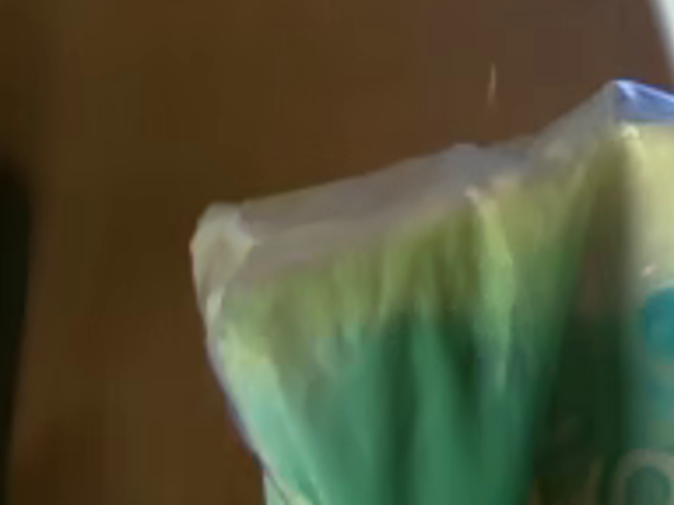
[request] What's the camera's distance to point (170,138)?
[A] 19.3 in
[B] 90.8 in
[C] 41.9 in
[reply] A
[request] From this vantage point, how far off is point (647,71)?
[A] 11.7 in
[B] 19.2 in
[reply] A
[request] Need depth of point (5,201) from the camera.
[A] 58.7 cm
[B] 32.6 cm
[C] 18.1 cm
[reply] A
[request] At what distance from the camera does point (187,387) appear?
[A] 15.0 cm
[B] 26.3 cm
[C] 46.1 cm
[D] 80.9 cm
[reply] C
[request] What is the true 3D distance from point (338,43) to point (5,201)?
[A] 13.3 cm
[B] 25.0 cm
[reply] B
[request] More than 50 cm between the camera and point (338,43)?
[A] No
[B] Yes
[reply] A
